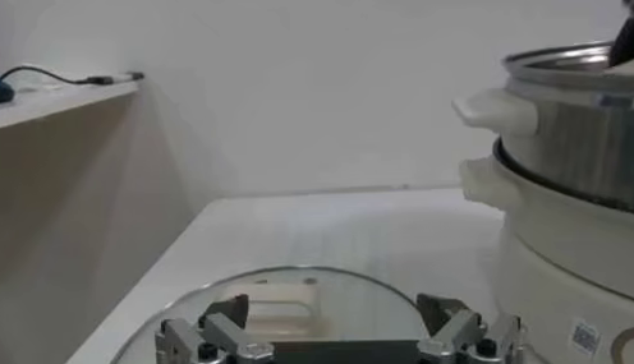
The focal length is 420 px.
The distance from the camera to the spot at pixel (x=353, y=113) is 664 millimeters.
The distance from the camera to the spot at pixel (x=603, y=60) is 401 millimeters.
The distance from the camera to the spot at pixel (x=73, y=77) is 697 millimeters.
